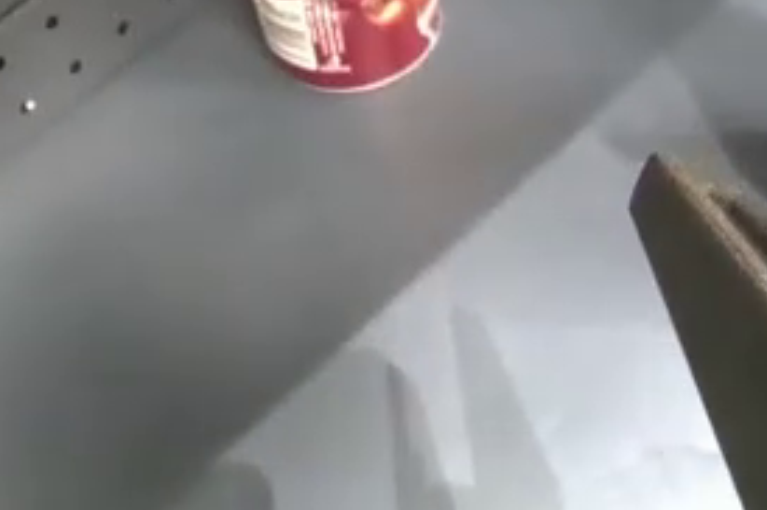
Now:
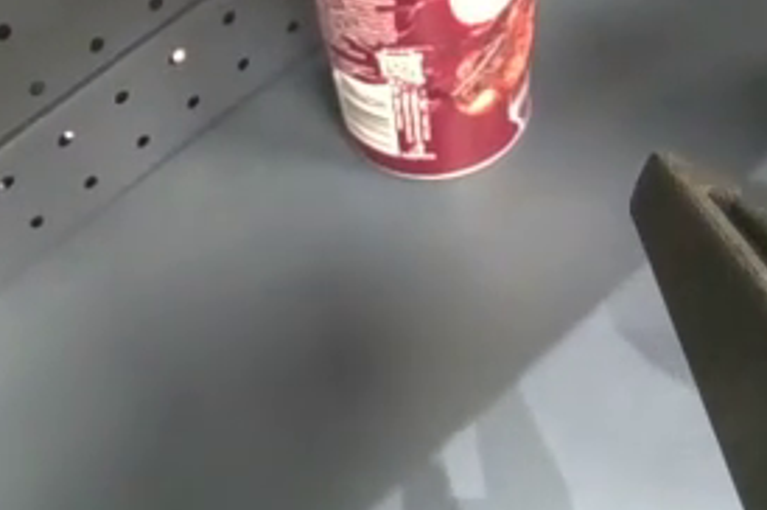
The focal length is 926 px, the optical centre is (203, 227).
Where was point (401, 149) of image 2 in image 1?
[318, 63]
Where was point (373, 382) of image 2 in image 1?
[295, 279]
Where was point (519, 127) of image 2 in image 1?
[430, 40]
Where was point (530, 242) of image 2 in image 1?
[441, 146]
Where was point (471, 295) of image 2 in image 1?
[386, 196]
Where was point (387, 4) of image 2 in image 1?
out of view
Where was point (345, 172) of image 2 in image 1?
[269, 90]
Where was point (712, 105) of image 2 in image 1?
[610, 14]
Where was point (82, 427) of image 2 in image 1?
[22, 334]
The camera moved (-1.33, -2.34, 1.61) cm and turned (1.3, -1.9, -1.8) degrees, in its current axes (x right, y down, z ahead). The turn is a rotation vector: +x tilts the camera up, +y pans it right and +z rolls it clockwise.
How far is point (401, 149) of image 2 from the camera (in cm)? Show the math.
In image 1: (318, 63)
Lens distortion: small
With the camera's turn undone = (318, 63) rotated by (-1.3, 1.9, 1.8) degrees = (354, 88)
Shift in y = 88 − 149 = -61 px
Pixels from centre = 88 − 227 = -139 px
Depth = (focal length × move down − pixels from centre × move ahead) ÷ shift = (926 × (-2.34) − (-139) × 1.61) ÷ (-61) = (-2166.84 − (-223.79)) ÷ (-61) = -1943.05 ÷ (-61) = 31.9 cm
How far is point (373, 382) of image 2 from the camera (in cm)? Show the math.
In image 1: (295, 279)
Lens distortion: small
With the camera's turn undone = (295, 279) rotated by (-1.3, 1.9, 1.8) degrees = (324, 304)
Shift in y = 304 − 382 = -78 px
Pixels from centre = 304 − 227 = 77 px
Depth = (focal length × move down − pixels from centre × move ahead) ÷ shift = (926 × (-2.34) − 77 × 1.61) ÷ (-78) = (-2166.84 − 123.97) ÷ (-78) = -2290.81 ÷ (-78) = 29.4 cm
